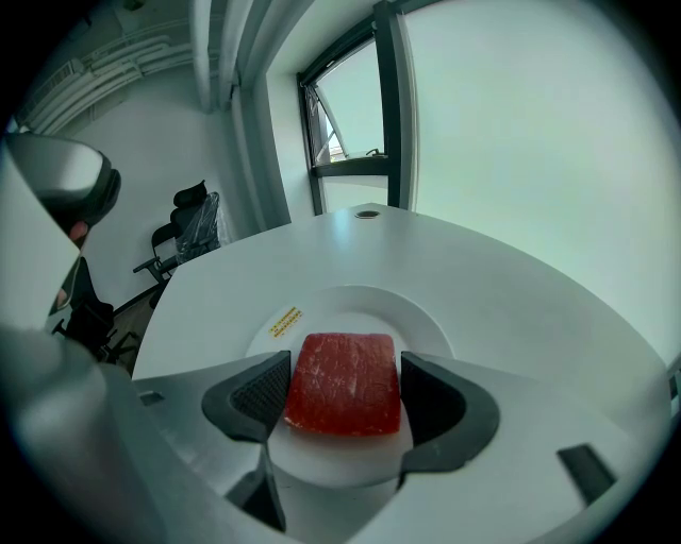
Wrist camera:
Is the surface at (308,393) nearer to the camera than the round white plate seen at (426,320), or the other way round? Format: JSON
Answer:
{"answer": "surface at (308,393)"}
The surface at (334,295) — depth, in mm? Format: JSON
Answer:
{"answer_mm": 150}
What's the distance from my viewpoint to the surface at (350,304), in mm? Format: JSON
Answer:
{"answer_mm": 143}
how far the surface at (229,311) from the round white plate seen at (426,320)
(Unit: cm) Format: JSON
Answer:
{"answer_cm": 20.0}
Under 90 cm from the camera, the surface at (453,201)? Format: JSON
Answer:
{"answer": true}
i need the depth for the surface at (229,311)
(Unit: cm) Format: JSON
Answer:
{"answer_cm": 15.9}
